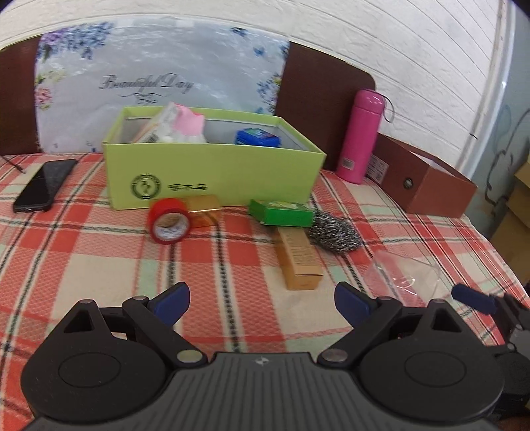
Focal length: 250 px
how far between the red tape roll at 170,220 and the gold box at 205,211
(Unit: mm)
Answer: 46 mm
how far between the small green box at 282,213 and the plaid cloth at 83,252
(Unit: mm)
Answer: 222 mm
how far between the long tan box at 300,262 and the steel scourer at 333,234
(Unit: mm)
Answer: 70 mm
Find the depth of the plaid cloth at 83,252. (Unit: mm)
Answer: 204 mm
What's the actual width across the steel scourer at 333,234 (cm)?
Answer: 4.4 cm
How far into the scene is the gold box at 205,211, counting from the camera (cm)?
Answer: 27.0 cm
